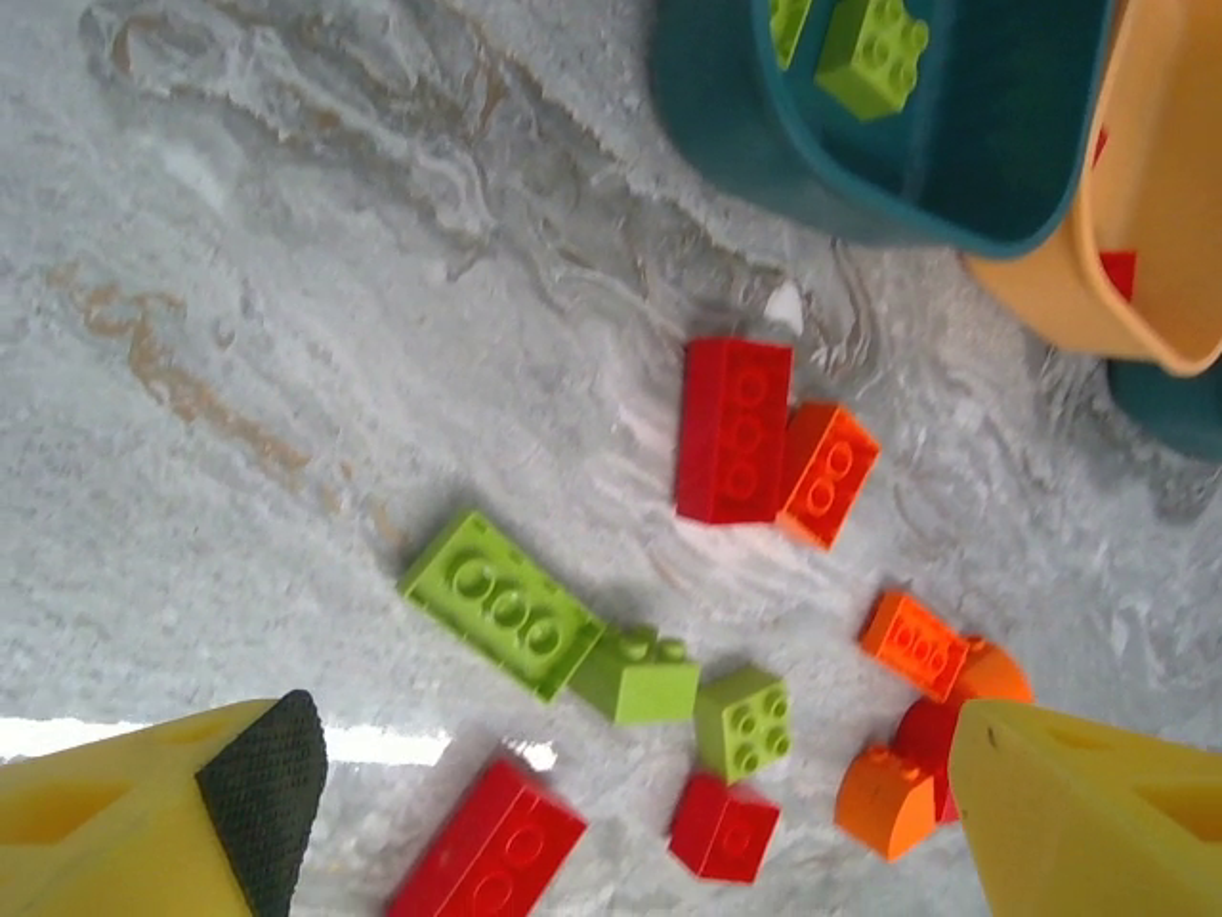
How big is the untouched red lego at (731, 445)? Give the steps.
Physical size ≈ 6.2 cm
Edge pixels: (726, 522), (740, 339)
Size in the image = √((740 − 726)² + (522 − 339)²) = 184 px
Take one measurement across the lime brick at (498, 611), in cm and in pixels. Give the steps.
Physical size ≈ 3.1 cm
Edge pixels: (472, 646), (534, 564)
Size in the image = √((534 − 472)² + (646 − 564)²) = 103 px
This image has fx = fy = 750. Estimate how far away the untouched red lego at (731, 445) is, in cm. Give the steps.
Depth = focal length × physical size ÷ size in the image = 750 × 6.2 ÷ 184 = 25.3 cm
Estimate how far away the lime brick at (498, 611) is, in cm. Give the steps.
Depth = focal length × physical size ÷ size in the image = 750 × 3.1 ÷ 103 = 22.6 cm
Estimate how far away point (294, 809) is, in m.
0.087
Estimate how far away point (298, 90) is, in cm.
19.2
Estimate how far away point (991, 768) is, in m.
0.083
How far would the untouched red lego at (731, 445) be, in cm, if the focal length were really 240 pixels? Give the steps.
Depth = focal length × physical size ÷ size in the image = 240 × 6.2 ÷ 184 = 8.1 cm
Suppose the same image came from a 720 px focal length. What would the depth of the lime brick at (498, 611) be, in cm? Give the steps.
Depth = focal length × physical size ÷ size in the image = 720 × 3.1 ÷ 103 = 21.7 cm
